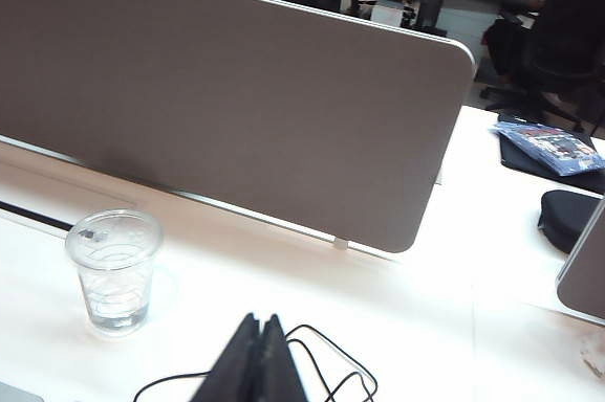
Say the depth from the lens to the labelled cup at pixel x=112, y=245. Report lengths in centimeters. 50.0 cm
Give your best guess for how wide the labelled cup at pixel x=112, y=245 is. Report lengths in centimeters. 8.4 cm
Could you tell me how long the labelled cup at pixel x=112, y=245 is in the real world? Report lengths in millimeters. 130 mm
